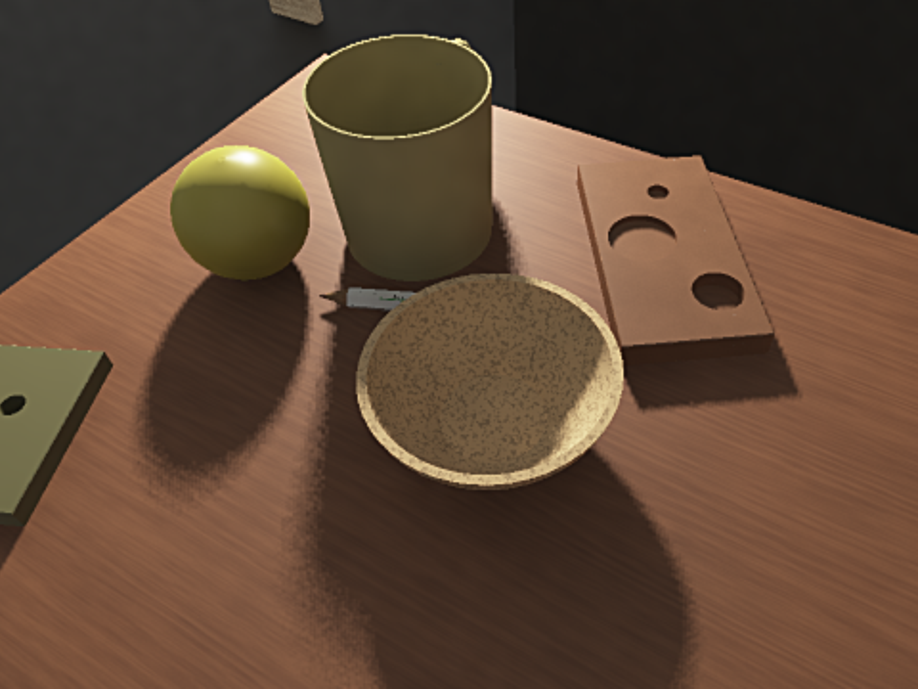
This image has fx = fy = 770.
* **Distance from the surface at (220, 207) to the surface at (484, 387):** 0.15 metres
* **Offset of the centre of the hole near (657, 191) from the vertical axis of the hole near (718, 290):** 0.08 metres
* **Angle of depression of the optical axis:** 50°
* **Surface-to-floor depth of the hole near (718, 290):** 0.01 metres
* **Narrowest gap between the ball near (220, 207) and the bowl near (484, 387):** 0.08 metres
